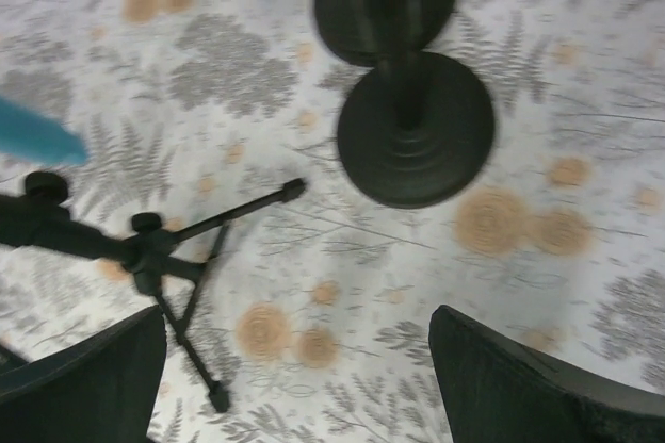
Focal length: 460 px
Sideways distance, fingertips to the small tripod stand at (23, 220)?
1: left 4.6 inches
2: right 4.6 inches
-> 1
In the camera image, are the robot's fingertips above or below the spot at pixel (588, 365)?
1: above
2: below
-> 1
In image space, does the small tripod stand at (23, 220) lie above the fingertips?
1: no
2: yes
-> 2
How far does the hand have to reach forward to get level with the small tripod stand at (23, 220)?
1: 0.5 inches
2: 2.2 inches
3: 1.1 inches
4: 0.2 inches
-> 2
